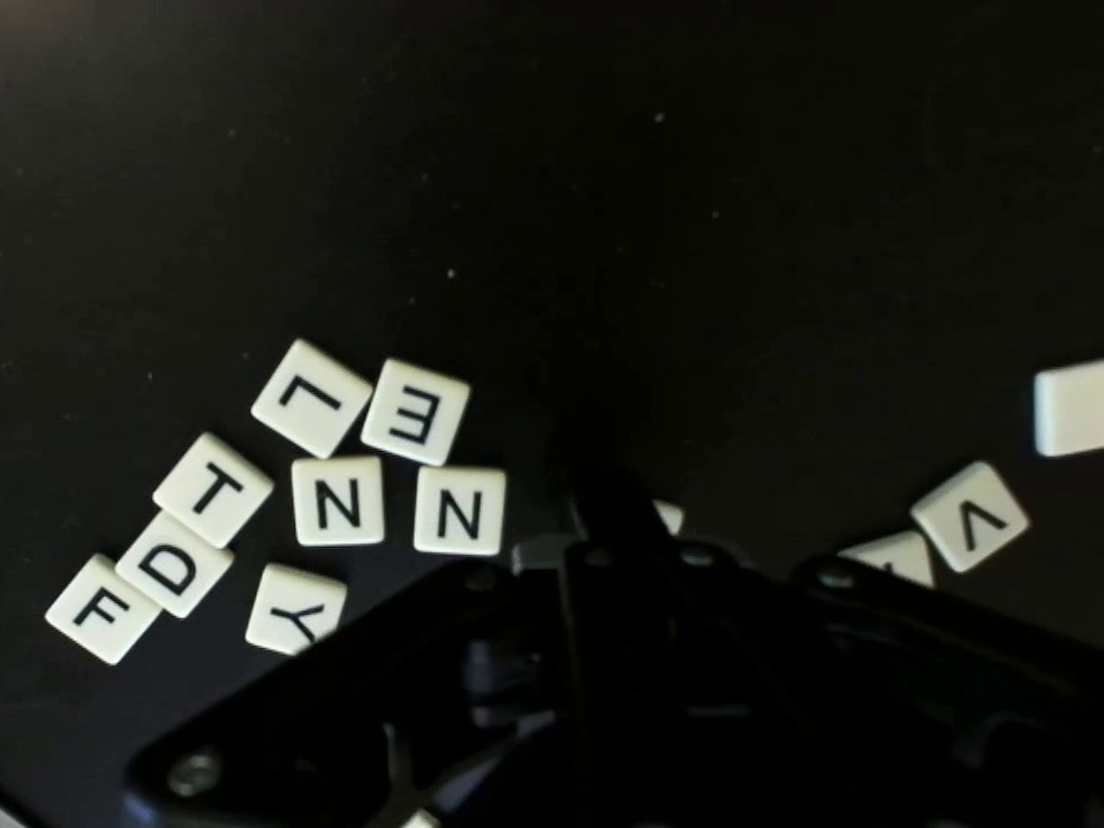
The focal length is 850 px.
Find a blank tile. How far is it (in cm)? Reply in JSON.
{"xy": [1087, 406], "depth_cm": 17.7}
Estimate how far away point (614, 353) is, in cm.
17.3
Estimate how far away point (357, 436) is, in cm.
17.7
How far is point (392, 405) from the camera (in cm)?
17.3
